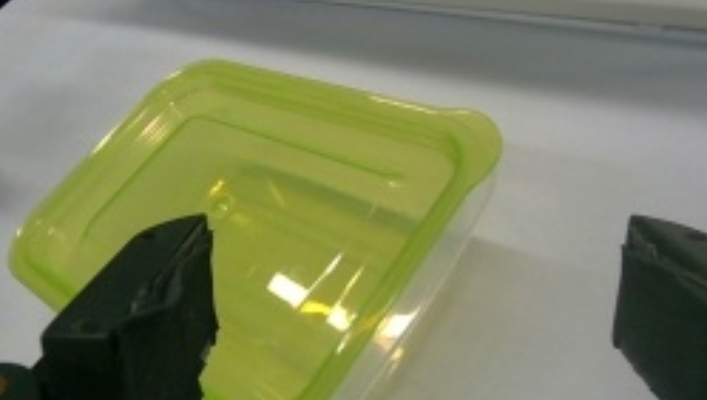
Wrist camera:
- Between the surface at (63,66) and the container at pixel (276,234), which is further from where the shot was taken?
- I think the surface at (63,66).
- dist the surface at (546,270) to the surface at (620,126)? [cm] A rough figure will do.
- It comes to 7 cm.
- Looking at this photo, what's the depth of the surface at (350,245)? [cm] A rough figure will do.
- That's 23 cm.
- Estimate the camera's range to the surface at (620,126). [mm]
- 225 mm or so.
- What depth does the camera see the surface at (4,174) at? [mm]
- 356 mm, roughly.
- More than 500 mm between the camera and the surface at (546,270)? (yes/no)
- No
